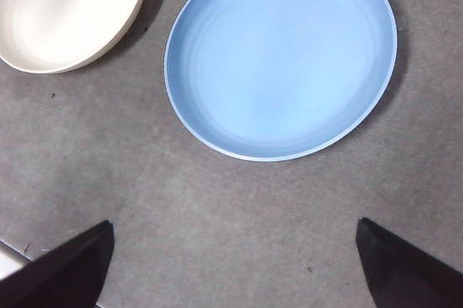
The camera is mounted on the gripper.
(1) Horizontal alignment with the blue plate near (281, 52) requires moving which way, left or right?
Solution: right
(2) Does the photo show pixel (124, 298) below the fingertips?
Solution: yes
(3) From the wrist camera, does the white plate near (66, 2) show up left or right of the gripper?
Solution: left
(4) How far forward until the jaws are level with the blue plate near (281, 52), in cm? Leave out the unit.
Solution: 25.1
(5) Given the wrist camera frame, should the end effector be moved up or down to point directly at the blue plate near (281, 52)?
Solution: up
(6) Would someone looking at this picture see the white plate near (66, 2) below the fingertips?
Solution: no
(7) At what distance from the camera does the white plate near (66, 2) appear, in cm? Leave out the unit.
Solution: 43.5
